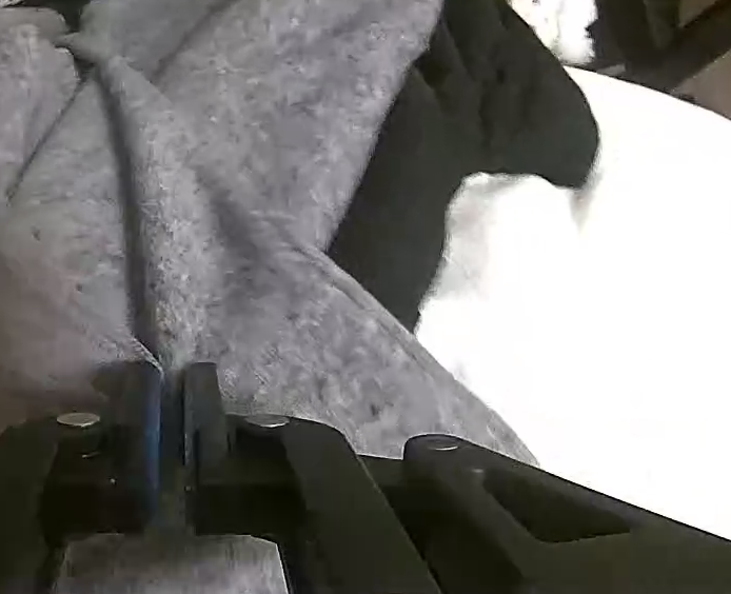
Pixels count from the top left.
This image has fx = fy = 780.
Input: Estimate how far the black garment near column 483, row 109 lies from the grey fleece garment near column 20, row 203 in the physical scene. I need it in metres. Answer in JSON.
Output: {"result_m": 0.186}
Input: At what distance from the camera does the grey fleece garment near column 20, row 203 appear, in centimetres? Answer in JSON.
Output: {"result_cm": 17.9}
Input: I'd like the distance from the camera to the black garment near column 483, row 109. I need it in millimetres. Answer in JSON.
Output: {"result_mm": 302}
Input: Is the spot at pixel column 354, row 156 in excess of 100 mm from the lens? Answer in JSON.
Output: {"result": true}
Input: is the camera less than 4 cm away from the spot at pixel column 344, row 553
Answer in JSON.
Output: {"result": false}
